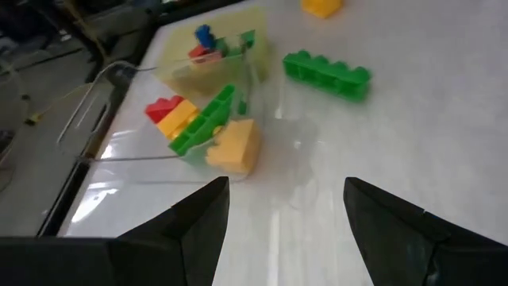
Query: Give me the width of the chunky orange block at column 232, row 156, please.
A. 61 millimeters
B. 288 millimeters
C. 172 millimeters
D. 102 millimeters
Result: A.
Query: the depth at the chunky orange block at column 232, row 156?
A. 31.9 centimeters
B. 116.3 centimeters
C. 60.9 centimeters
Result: A.
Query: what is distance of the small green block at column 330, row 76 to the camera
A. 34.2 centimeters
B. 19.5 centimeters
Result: A.
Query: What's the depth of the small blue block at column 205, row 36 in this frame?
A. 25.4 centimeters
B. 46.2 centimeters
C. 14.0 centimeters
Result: B.
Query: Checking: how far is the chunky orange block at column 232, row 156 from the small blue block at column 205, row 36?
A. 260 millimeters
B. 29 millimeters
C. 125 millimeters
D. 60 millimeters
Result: A.
